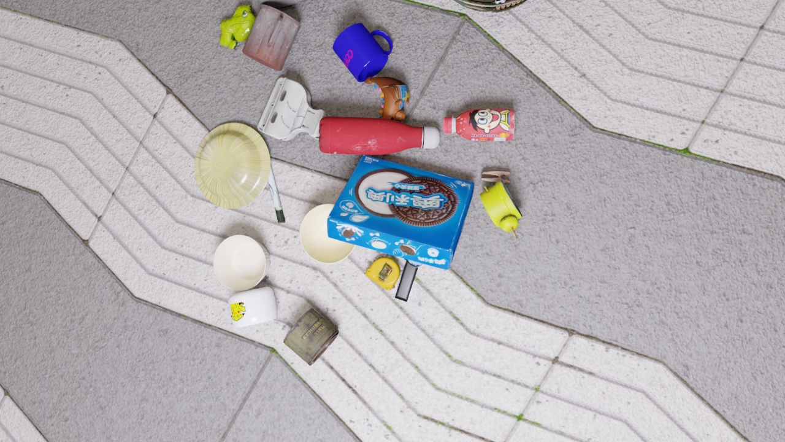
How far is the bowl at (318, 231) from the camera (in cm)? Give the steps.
Opposite edges: (310, 210), (336, 262)
Actual size ≈ 11.9 cm
Size in pixels = √((336 − 310)² + (262 − 210)²) = 58 px
Focal length ≈ 560 px
Distance from the camera = focal length × actual size ÷ size in pixels = 560 × 11.9 ÷ 58 = 114.9 cm
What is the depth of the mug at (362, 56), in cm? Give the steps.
Opposite edges: (347, 27), (381, 70)
Actual size ≈ 11.1 cm
Size in pixels = √((381 − 347)² + (70 − 27)²) = 55 px
Distance from the camera = focal length × actual size ÷ size in pixels = 560 × 11.1 ÷ 55 = 113.0 cm
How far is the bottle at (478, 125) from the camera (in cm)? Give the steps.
Opposite edges: (442, 124), (514, 124)
Actual size ≈ 14.2 cm
Size in pixels = 514 − 442 = 72 px
Distance from the camera = focal length × actual size ÷ size in pixels = 560 × 14.2 ÷ 72 = 110.4 cm
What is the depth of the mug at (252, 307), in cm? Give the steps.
Opposite edges: (230, 311), (276, 302)
Actual size ≈ 9.8 cm
Size in pixels = √((276 − 230)² + (311 − 302)²) = 47 px
Distance from the camera = focal length × actual size ÷ size in pixels = 560 × 9.8 ÷ 47 = 116.8 cm
